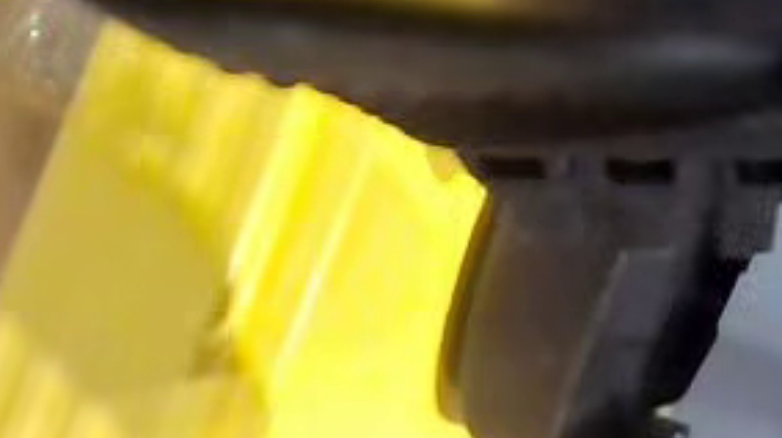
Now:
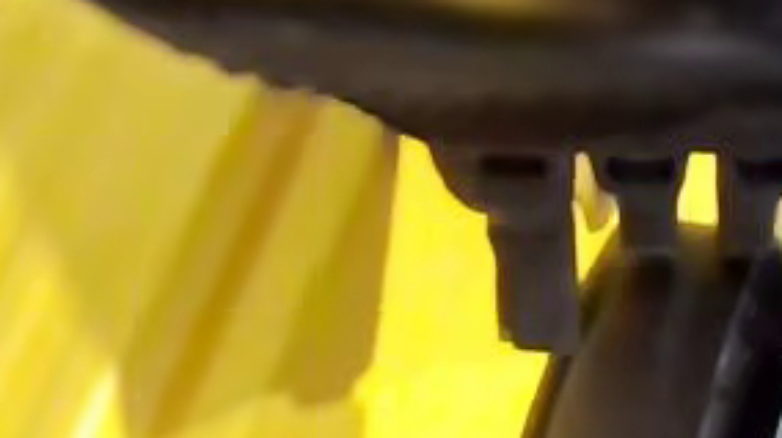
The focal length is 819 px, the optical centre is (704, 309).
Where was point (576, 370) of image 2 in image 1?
hidden
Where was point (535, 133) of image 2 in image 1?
on the gripper
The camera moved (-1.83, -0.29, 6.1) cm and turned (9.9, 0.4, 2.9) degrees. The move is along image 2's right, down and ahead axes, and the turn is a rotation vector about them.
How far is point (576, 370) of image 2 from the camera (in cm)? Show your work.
Match in image 1: hidden, so can't triangulate
Estimated depth ~ 18.9 cm
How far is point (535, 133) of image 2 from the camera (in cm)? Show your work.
Match in image 1: it moves with the camera, so can't triangulate
Estimated depth ~ 7.0 cm
